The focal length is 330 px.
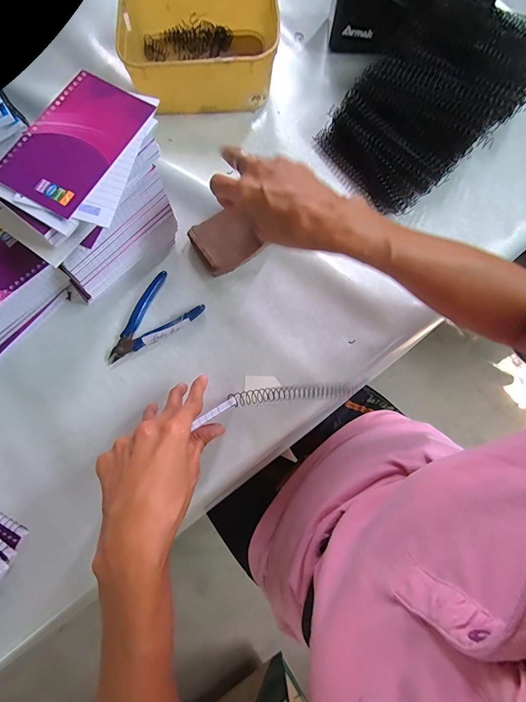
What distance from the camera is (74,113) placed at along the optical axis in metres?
0.281

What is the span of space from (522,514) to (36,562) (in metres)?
0.406

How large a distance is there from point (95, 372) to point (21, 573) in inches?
8.16

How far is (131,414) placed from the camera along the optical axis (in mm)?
354

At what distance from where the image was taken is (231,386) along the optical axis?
36.2cm

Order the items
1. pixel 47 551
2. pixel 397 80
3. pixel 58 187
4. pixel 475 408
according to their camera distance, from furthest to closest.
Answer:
1. pixel 475 408
2. pixel 397 80
3. pixel 47 551
4. pixel 58 187

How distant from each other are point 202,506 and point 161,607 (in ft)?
0.429

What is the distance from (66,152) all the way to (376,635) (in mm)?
416

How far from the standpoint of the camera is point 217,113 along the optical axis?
464 millimetres

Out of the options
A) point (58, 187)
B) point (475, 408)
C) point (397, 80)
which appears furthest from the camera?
point (475, 408)

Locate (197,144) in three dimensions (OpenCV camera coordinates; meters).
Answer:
(-0.088, -0.273, 0.439)

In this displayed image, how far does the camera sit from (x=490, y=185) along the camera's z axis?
44.0 centimetres

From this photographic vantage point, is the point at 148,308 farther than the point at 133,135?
Yes

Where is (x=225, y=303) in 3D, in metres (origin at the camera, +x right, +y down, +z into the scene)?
(-0.045, -0.055, 0.388)

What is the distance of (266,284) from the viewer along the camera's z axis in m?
0.396

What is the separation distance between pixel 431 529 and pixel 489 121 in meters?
0.445

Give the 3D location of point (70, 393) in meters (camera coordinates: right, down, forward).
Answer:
(-0.218, 0.049, 0.361)

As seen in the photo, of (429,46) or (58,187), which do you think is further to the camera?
(429,46)

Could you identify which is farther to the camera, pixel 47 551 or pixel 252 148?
pixel 252 148

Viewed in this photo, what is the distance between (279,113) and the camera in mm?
464

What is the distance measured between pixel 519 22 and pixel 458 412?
1115mm

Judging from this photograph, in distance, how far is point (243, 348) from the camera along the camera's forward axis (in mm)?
374

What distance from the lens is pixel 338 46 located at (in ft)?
1.594
